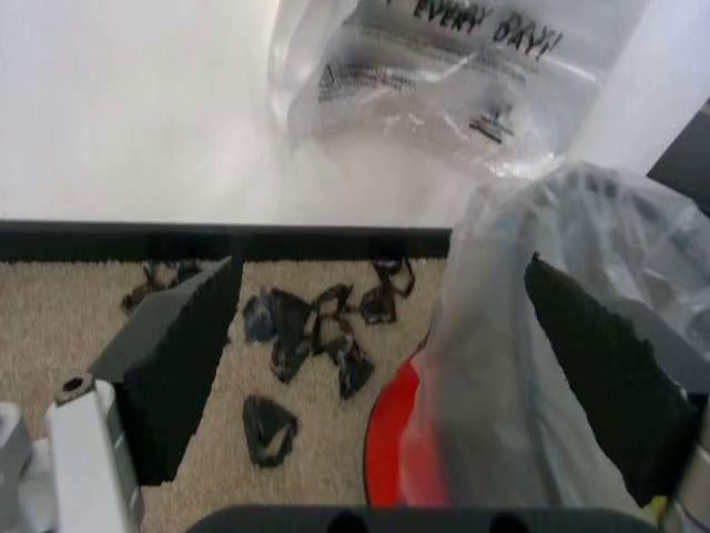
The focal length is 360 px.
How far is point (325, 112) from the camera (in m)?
0.377
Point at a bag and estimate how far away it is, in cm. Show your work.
Location: (492, 82)
Edge pixels: (270, 88), (598, 88)
Apparent size = 598 - 270 = 328 px
Physical size ≈ 31.4 cm
Depth = focal length * physical size / apparent size = 360 * 31.4 / 328 = 34.5 cm
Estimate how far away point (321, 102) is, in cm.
36.6
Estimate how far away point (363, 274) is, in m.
0.558
